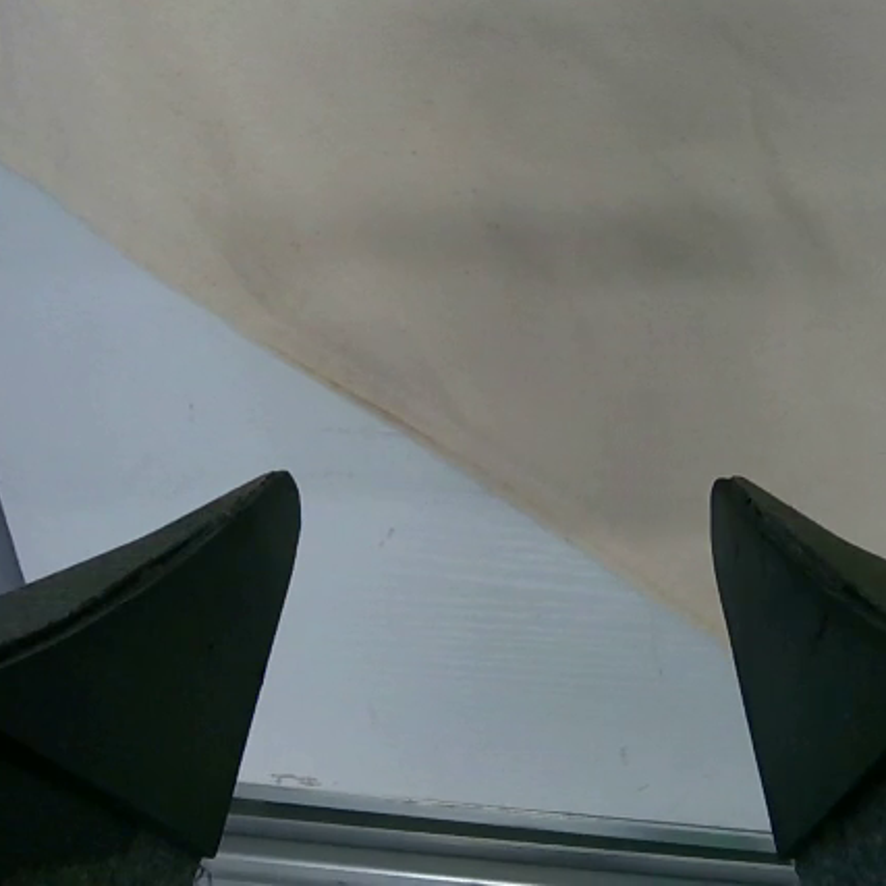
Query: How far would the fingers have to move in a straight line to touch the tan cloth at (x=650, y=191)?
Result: roughly 10.9 cm
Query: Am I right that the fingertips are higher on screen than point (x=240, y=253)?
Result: no
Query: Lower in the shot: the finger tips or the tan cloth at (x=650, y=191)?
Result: the finger tips
